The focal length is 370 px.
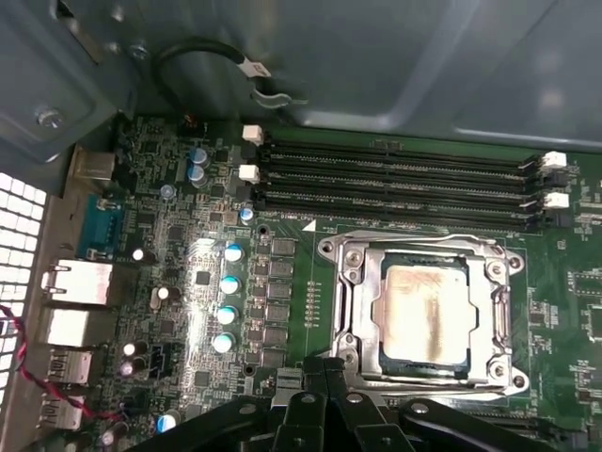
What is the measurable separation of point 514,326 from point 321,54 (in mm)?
154

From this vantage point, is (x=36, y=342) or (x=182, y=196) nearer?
(x=36, y=342)

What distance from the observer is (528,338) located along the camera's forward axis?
178 millimetres

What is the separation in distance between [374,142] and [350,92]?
0.033 meters

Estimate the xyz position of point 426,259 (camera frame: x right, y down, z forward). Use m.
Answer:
(0.062, 0.014, 0.181)

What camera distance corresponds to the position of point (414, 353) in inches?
6.61

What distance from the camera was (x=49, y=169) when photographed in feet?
0.485

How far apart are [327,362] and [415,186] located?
97 mm

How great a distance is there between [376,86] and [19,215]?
15.1 cm

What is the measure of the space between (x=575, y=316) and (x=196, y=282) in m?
0.185

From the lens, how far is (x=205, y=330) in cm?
17.5

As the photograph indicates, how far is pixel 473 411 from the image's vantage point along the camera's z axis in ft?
0.559

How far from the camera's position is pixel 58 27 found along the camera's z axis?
108 millimetres

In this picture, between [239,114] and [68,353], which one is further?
[239,114]

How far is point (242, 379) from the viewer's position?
6.75 inches

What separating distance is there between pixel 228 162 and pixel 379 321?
10.8 cm

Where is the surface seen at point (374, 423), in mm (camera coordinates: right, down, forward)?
(19, 48, 93)

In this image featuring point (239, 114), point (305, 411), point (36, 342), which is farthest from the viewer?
point (239, 114)

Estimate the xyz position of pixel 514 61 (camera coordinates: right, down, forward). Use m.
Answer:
(0.080, -0.063, 0.137)

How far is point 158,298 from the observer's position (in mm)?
174

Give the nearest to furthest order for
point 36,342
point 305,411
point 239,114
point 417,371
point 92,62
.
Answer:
point 305,411, point 92,62, point 36,342, point 417,371, point 239,114

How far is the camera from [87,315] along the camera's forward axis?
0.149 meters

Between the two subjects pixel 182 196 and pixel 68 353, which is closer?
pixel 68 353
